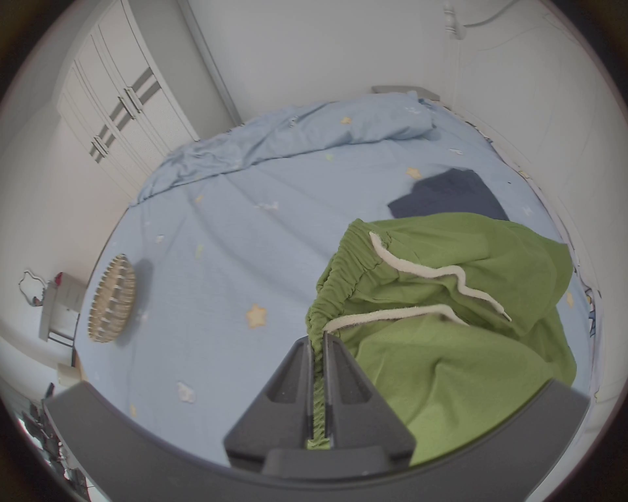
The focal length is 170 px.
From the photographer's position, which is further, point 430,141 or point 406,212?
point 430,141

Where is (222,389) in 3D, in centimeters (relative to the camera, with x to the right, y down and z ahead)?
(-13.5, 20.7, 19.0)

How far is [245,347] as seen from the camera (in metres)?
0.219

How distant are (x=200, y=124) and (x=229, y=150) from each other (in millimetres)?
814

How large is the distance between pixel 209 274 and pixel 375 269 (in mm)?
305

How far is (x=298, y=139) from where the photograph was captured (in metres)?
0.453

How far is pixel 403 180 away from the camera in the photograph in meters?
0.320

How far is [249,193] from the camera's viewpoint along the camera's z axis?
40.8cm

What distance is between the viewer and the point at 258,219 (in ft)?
1.144

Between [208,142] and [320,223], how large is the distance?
81.9 cm

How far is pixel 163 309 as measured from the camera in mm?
283

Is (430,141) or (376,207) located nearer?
(376,207)

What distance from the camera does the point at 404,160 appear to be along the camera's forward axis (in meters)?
0.354

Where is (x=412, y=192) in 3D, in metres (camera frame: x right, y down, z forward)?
(0.192, -0.112, 0.288)

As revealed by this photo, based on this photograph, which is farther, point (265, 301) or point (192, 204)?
point (192, 204)

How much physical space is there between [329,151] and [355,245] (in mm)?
405

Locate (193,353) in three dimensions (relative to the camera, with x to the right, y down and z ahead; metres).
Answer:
(-0.206, 0.176, 0.226)

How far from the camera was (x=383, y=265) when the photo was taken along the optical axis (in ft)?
0.471

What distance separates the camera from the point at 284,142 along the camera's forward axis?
46.2cm

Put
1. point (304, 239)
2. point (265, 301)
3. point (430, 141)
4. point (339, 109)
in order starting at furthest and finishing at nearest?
point (339, 109) → point (430, 141) → point (304, 239) → point (265, 301)

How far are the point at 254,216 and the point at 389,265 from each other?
303mm

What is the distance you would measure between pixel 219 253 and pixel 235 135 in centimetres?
55.1

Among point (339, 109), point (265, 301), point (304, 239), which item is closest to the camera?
point (265, 301)
